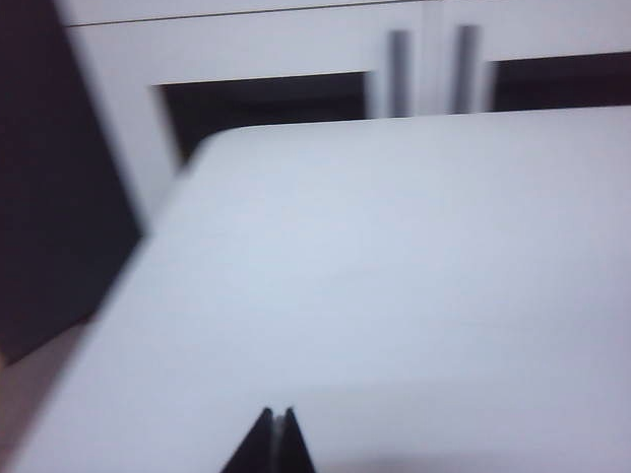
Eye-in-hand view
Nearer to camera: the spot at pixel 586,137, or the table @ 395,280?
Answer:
table @ 395,280
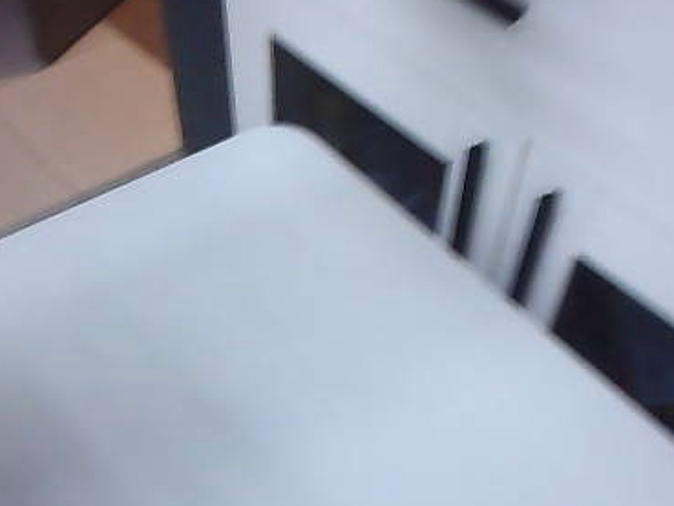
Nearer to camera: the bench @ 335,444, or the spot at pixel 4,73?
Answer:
bench @ 335,444
